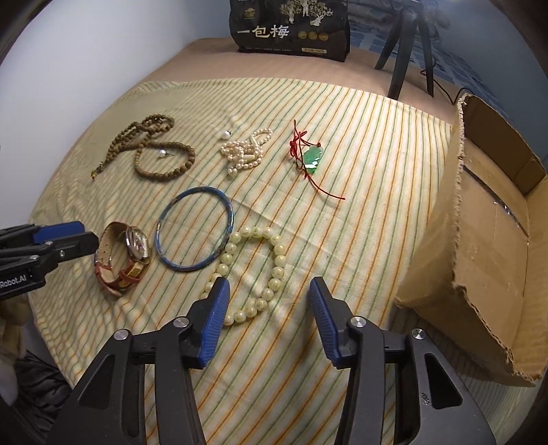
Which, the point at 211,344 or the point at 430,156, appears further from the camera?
the point at 430,156

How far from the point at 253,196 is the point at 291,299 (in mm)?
79

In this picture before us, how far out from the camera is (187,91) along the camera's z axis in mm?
260

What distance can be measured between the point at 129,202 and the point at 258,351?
17.9 centimetres

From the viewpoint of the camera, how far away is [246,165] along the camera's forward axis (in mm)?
170

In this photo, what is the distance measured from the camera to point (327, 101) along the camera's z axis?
0.208 m

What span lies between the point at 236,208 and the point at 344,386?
5.67 inches

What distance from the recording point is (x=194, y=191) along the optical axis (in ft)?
0.555

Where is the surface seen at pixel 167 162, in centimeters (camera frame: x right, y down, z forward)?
(-10.5, -6.7, 19.2)

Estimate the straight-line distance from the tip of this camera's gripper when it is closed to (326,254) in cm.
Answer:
4.1

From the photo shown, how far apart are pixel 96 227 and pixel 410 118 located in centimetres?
38.2

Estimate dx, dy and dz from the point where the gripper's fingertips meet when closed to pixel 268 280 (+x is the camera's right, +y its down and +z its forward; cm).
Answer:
(-0.2, -0.3, 0.1)

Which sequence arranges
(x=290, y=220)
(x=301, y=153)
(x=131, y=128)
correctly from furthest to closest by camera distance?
(x=131, y=128) → (x=301, y=153) → (x=290, y=220)

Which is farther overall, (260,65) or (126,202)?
(260,65)

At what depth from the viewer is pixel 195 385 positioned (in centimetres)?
10.4

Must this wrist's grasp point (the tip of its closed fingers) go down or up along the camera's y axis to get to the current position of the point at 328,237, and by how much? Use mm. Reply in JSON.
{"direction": "up", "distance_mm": 30}

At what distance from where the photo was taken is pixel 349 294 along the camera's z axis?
4.72 inches

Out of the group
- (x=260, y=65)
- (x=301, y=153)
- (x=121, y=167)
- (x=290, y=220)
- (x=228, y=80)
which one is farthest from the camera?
(x=260, y=65)

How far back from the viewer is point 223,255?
0.140 metres

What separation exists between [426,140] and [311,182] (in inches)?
6.05

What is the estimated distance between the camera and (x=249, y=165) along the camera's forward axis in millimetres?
171

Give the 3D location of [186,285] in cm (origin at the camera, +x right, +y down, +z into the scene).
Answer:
(-5.8, 4.0, 13.5)

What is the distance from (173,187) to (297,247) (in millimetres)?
122

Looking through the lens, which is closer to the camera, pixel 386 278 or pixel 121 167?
pixel 386 278

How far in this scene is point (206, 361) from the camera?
64 millimetres

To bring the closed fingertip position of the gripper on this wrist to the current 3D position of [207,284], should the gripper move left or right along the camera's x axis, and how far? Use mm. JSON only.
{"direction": "left", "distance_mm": 43}

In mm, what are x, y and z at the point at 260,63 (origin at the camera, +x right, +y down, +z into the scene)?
(-16, -292, 290)
